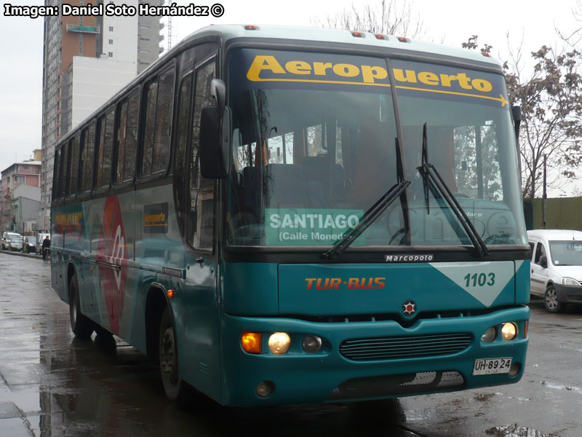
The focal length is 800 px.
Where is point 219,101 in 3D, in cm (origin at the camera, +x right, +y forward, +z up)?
(-48, 545, 79)

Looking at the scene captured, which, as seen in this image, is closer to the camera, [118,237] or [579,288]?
[118,237]

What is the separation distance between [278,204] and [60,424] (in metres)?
2.84

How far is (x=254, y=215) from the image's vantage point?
5.46 m

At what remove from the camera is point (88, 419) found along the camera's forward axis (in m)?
6.87

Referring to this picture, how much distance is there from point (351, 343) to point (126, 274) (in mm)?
3634

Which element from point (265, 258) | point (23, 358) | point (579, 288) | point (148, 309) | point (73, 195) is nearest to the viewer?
point (265, 258)

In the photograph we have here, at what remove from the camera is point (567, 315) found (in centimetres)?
1636

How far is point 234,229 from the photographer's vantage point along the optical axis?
551 cm

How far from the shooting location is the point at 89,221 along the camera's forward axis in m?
10.7

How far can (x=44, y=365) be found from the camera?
31.6ft

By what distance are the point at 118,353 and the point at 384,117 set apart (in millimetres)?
6230

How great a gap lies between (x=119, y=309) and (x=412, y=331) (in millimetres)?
4227

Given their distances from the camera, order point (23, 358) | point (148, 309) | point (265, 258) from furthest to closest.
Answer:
point (23, 358)
point (148, 309)
point (265, 258)

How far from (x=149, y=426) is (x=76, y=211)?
596 cm

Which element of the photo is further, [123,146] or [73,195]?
[73,195]

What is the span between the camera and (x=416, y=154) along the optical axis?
229 inches

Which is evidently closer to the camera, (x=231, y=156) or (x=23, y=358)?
(x=231, y=156)

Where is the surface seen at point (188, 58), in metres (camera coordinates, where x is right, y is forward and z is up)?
(-0.86, 6.71, 1.33)

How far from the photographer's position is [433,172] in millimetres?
5801

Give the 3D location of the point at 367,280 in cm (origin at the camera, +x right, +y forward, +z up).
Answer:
(53, 557, -43)

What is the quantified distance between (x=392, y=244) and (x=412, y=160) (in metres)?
0.63

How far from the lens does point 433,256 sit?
18.9ft
